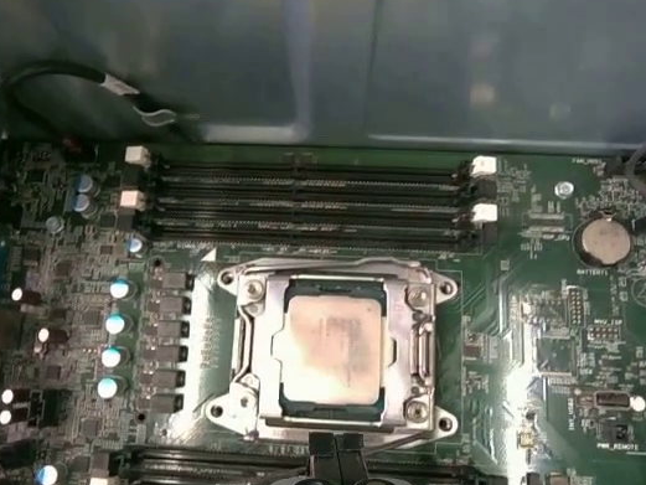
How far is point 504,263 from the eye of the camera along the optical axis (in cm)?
21.4

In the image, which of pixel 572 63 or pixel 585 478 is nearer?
pixel 572 63

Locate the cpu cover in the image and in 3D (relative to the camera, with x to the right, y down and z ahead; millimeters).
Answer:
[341,345], at (7, 42, 198)

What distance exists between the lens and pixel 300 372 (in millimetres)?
196

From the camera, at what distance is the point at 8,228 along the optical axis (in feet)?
0.716

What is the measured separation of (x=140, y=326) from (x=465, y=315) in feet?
0.456

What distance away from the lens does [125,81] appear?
189 millimetres

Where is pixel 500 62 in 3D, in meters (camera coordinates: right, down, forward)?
(0.058, -0.059, 0.165)

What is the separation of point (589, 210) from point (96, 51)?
208 millimetres

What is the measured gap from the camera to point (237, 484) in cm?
19.1

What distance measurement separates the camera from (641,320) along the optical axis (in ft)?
0.682

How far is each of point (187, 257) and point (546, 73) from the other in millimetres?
156

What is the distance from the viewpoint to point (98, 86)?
7.40 inches

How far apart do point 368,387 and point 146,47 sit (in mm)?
149

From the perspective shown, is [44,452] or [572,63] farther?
[44,452]

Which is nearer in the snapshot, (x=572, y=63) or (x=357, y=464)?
(x=357, y=464)

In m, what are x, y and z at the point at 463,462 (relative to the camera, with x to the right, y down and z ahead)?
(0.056, 0.088, 0.194)

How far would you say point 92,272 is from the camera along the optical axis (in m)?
0.214
